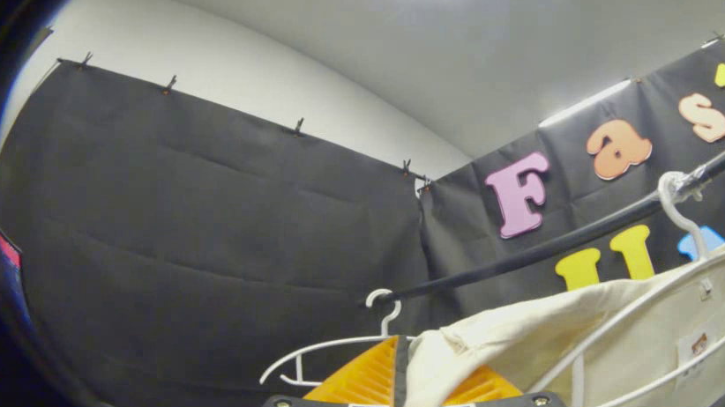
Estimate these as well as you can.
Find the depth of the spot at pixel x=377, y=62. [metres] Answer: Close to 1.959 metres.
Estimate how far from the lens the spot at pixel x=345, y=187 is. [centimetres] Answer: Looks like 122.8 centimetres.
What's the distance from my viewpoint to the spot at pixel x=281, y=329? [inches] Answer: Its depth is about 29.8 inches.
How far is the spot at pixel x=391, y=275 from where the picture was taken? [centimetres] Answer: The depth is 108.4 centimetres.
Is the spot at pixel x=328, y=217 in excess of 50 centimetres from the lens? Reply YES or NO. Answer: YES
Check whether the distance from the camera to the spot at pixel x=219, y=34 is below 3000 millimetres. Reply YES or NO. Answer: YES
